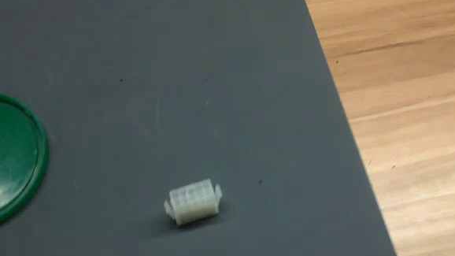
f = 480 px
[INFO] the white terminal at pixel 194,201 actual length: 32 millimetres
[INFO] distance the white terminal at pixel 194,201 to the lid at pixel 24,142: 107 millimetres
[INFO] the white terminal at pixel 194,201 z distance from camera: 249 millimetres
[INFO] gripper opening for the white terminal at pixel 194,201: 19 millimetres
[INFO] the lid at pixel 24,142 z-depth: 273 millimetres
